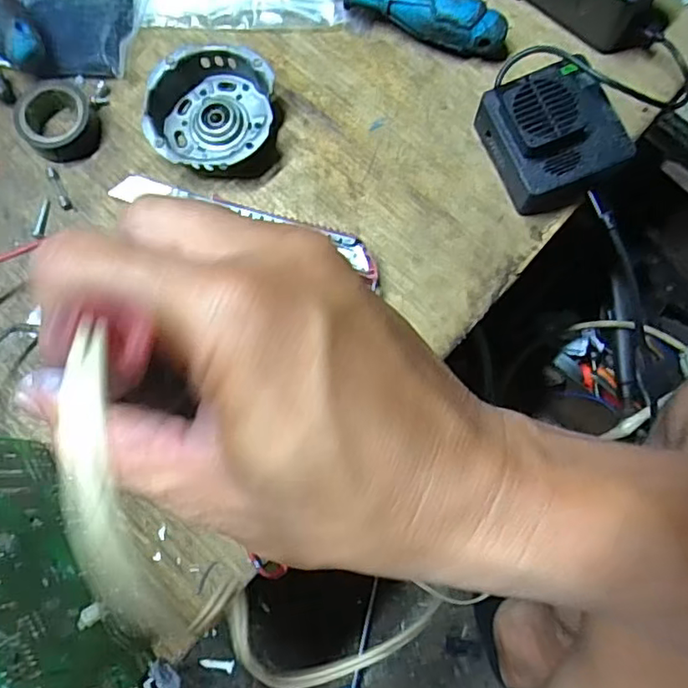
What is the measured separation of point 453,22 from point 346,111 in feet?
0.287

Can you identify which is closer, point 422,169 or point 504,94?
point 504,94

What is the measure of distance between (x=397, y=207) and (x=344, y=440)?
0.943ft

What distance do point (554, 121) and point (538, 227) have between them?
0.067 m

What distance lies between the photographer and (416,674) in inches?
25.33

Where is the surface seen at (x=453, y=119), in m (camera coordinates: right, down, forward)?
(0.075, -0.152, 0.400)

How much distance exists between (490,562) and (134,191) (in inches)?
13.51

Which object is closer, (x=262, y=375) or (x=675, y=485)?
(x=262, y=375)

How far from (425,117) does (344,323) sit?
30.7 cm

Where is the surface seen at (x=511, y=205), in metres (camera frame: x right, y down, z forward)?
(0.111, -0.092, 0.389)

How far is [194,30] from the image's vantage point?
16.49 inches

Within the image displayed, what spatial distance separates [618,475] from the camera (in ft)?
0.507

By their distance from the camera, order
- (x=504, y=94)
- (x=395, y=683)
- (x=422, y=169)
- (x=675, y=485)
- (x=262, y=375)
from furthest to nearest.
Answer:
(x=395, y=683) → (x=422, y=169) → (x=504, y=94) → (x=675, y=485) → (x=262, y=375)

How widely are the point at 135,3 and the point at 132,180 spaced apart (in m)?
0.130

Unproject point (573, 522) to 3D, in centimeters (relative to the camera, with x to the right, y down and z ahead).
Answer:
(5.6, 4.4, 14.4)

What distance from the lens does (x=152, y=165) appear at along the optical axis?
1.316ft

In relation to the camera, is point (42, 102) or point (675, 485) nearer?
point (675, 485)

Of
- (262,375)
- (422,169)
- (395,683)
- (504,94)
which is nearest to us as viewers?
(262,375)

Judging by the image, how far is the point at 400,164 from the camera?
39.7 centimetres

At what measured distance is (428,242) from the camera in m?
0.388

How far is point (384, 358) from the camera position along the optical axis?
5.67 inches

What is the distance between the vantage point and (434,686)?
63.7 centimetres

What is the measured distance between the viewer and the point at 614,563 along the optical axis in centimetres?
14.2
